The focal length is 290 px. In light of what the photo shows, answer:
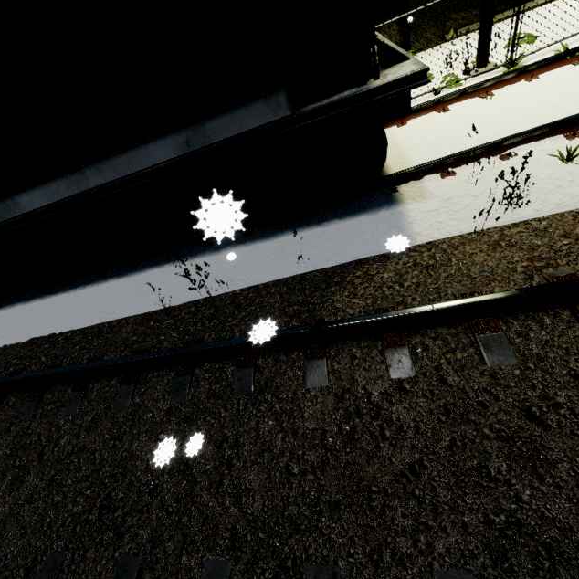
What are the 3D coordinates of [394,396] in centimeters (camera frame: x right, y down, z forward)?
(82, 84, 230)

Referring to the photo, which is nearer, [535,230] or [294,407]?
[294,407]

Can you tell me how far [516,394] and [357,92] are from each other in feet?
9.84

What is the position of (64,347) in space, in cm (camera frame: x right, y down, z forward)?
(-327, 84, 423)

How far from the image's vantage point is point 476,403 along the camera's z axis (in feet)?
6.87

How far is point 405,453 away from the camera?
2.03m

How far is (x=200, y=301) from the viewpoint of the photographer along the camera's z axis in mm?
4019

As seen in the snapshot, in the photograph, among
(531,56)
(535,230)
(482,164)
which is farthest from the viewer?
(531,56)

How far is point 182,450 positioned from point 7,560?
1.62m

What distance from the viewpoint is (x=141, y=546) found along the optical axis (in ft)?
7.11

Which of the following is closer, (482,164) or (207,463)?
(207,463)

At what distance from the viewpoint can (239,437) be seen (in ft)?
8.15

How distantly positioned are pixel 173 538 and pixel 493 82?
7.53 meters

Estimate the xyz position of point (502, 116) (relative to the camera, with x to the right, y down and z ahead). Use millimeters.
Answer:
(3246, -2637, 4466)

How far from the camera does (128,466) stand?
8.66 feet

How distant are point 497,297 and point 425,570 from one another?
1887 millimetres

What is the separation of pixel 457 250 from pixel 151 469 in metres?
3.67

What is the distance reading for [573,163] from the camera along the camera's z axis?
3.35 metres

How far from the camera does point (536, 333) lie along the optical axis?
227 centimetres

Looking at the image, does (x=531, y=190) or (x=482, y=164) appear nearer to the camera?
(x=531, y=190)

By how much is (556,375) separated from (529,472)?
71 cm

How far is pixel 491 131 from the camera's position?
430 centimetres

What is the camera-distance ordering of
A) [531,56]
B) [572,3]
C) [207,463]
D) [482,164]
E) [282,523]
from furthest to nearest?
[572,3]
[531,56]
[482,164]
[207,463]
[282,523]
